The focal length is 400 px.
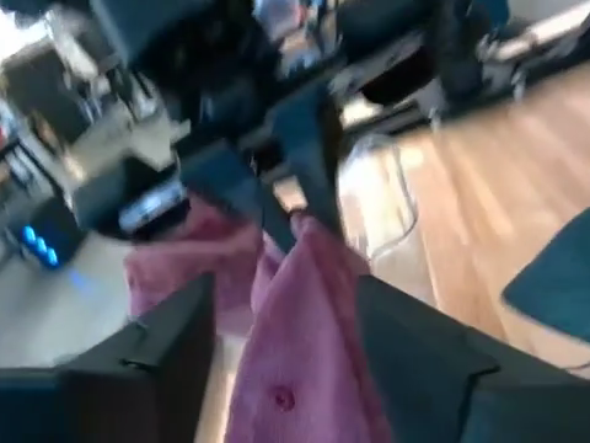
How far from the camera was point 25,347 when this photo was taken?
248.1cm

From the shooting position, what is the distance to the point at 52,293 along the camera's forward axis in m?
2.96

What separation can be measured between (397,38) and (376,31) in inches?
0.39

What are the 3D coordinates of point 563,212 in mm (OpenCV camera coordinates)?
(255, -9, 402)

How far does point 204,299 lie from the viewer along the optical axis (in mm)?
84

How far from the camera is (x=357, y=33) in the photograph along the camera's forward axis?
0.17 m

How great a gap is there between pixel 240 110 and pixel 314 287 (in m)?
0.09

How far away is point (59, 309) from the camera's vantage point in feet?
8.86

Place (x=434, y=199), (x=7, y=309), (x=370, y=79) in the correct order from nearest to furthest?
(x=370, y=79) < (x=434, y=199) < (x=7, y=309)

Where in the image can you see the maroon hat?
(300, 332)

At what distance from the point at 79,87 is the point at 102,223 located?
168.50 inches

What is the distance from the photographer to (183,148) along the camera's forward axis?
190 mm

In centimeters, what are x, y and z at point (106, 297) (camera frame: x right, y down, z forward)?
(-125.8, 50.4, 253.6)

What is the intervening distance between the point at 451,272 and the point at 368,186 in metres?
0.21

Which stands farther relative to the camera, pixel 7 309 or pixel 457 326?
pixel 7 309

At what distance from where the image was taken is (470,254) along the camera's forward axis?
0.41m

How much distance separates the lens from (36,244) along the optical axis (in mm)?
3155
